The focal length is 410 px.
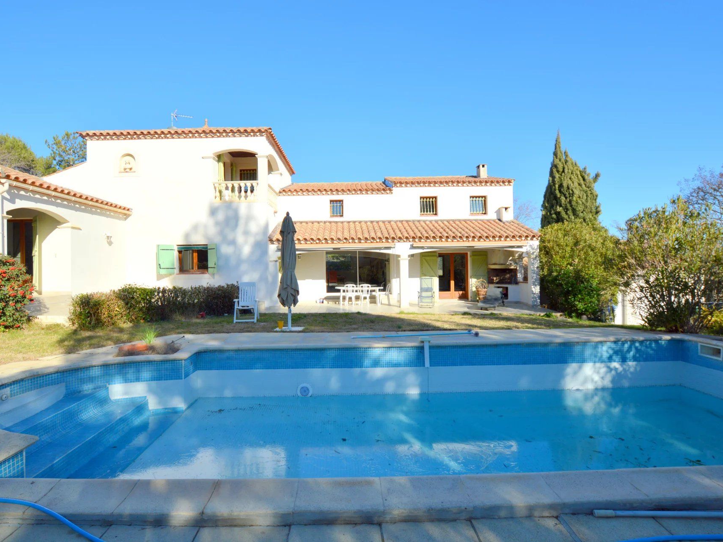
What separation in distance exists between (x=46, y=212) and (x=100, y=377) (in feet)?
28.9

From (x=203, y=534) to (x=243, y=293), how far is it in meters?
10.9

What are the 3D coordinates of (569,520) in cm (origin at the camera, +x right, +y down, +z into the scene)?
(149, 179, 297)

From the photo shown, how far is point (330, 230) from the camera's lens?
1843 centimetres

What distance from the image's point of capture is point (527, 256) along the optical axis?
17607 millimetres

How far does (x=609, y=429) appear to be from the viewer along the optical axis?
621cm

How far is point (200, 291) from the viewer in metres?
14.1

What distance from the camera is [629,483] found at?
3301 mm

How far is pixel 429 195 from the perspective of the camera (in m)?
21.0

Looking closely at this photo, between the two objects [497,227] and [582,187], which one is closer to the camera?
[497,227]

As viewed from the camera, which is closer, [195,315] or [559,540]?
[559,540]

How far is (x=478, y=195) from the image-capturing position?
21.0 m

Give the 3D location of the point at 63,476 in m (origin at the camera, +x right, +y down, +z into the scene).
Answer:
(-3.29, 2.27, 4.40)

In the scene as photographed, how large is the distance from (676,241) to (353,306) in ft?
34.0

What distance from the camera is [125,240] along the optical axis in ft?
54.4

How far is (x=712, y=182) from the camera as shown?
23506 millimetres

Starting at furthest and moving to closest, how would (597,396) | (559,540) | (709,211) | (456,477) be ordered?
1. (709,211)
2. (597,396)
3. (456,477)
4. (559,540)

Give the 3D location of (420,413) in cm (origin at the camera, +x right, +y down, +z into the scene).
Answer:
(99, 238, 686)

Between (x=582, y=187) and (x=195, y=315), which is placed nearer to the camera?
(x=195, y=315)

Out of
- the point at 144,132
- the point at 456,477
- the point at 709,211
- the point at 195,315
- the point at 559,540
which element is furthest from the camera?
the point at 144,132

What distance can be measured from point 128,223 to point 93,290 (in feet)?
11.7

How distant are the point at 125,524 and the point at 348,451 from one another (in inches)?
117

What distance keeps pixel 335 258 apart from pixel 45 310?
11.9 m
